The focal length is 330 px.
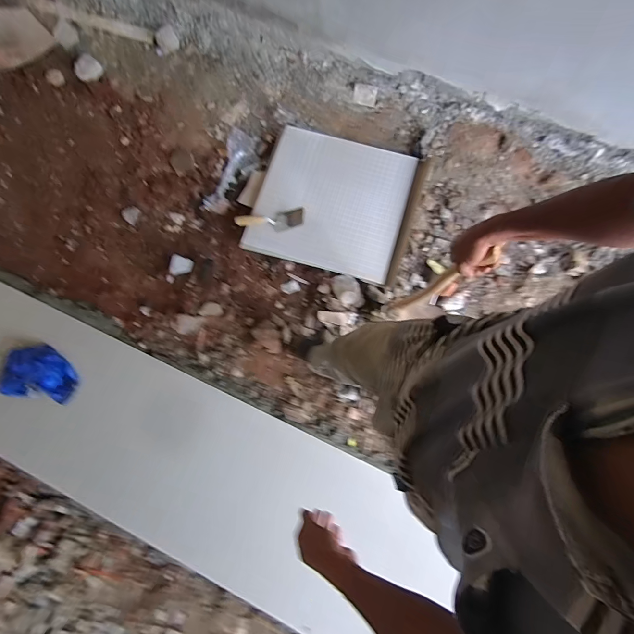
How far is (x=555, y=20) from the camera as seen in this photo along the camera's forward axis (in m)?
1.004

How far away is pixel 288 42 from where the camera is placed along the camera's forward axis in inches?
56.87

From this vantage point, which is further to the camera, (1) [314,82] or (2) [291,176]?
(1) [314,82]

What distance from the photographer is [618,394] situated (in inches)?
7.53

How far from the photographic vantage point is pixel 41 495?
1230 millimetres

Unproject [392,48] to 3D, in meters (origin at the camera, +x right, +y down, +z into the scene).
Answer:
(0.295, -1.047, 1.297)

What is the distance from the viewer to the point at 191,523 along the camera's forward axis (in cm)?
126.0

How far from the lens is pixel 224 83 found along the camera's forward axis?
151.5 centimetres

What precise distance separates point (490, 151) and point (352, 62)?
702 mm

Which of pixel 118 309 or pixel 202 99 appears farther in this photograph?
pixel 202 99

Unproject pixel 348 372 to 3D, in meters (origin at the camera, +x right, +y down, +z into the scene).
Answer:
(0.073, 0.128, 0.775)

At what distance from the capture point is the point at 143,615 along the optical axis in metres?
1.167

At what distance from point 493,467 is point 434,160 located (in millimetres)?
1452

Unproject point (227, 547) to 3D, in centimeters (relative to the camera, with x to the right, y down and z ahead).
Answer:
(-33.9, 86.9, 125.7)

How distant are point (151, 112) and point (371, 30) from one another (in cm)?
100.0

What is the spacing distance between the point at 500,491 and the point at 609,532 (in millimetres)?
84

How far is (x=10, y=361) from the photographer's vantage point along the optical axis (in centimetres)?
126.2

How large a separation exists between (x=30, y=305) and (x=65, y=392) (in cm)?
39.6

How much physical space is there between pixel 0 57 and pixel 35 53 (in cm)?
13.5

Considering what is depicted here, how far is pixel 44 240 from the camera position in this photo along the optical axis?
55.28 inches

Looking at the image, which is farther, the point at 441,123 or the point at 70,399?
the point at 441,123
